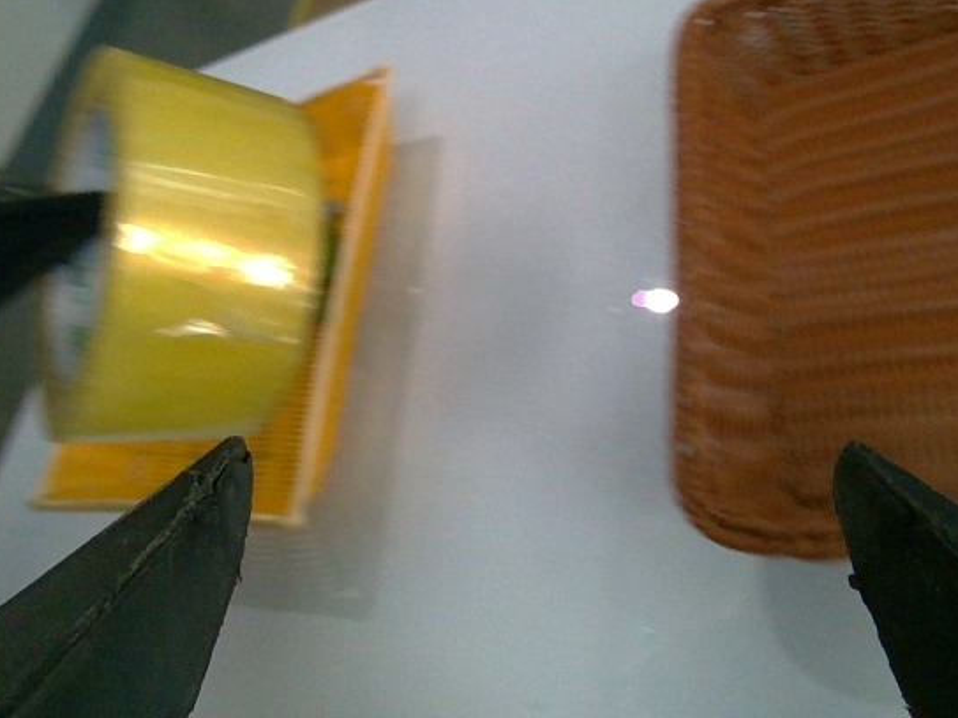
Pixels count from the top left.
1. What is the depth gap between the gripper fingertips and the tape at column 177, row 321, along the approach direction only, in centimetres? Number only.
5.9
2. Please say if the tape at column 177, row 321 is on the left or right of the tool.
left
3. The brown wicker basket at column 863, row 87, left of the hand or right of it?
right
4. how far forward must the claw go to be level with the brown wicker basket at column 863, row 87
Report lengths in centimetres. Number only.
35.6
